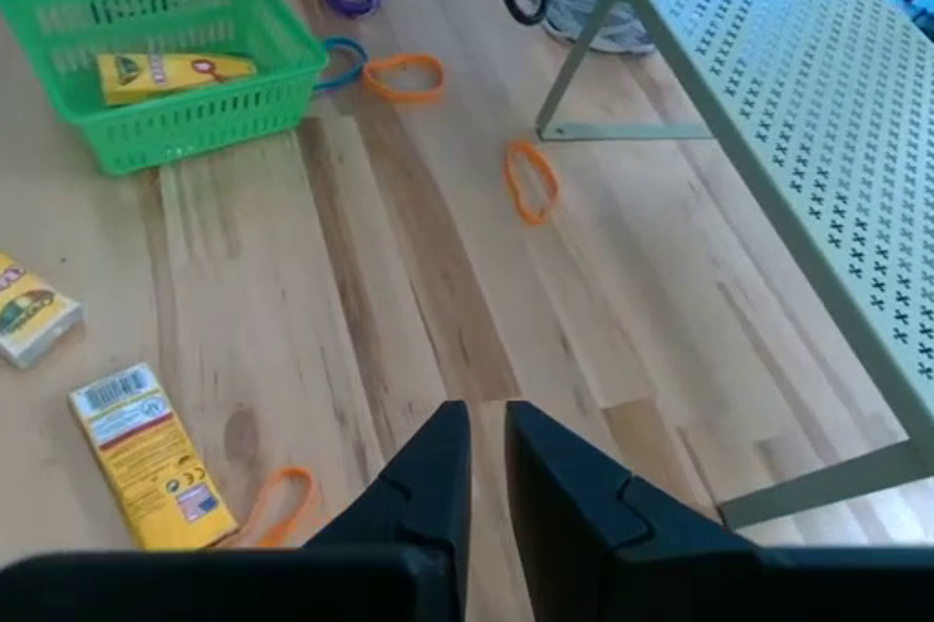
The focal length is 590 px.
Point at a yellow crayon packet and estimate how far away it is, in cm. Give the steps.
Pixel: (141, 75)
Opposite edges: (101, 81), (256, 65)
Span in the image = √((256 - 101)² + (81 - 65)²) = 156 px
True span ≈ 9.8 cm
Depth = focal length · true span / span in the image = 590 · 9.8 / 156 = 37.1 cm
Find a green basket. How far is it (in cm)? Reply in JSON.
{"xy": [72, 26], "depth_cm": 35.8}
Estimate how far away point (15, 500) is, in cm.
25.7
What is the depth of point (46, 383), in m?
0.285
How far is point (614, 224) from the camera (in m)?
0.434
